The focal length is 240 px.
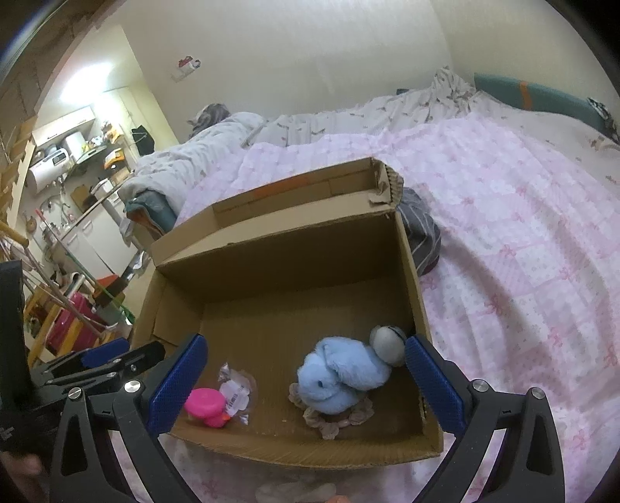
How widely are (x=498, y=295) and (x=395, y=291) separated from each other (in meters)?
0.123

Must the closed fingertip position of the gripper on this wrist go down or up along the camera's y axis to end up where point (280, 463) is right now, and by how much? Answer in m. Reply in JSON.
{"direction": "down", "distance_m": 0.081}

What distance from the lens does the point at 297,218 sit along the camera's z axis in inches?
9.48

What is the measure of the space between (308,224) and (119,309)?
1.865 m

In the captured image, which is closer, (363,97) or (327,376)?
(327,376)

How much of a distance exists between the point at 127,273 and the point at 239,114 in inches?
80.57

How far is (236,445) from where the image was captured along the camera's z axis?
14.6cm

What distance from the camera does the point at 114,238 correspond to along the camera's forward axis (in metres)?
1.972

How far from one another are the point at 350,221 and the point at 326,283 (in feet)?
0.329

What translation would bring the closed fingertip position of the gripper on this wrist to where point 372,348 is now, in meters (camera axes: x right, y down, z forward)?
(0.050, 0.027, 0.047)

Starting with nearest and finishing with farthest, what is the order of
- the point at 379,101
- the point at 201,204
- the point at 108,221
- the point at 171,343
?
the point at 171,343
the point at 201,204
the point at 379,101
the point at 108,221

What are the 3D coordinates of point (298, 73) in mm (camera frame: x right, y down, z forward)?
(-61, -1238, 1140)

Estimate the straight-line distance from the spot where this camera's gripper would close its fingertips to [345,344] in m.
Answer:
0.063

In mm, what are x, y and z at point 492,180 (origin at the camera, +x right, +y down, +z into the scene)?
(351, -168, 331)

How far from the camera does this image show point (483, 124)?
0.513 metres

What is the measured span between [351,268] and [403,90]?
156.0 centimetres

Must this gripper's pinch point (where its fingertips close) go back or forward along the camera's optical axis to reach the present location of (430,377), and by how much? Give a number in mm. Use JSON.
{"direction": "back", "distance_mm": 50}

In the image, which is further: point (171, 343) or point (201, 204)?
point (201, 204)

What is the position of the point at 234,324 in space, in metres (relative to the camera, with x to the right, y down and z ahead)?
(-0.096, 0.073, 0.295)

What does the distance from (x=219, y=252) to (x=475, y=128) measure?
803 mm

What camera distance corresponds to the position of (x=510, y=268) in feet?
0.675

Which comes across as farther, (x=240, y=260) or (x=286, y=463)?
(x=240, y=260)

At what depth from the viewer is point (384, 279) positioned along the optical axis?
259mm

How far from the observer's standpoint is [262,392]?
23.0cm

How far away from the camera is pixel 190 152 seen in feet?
2.162

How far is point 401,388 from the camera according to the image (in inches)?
7.50

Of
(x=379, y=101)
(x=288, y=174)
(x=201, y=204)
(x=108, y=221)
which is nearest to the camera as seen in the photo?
(x=201, y=204)
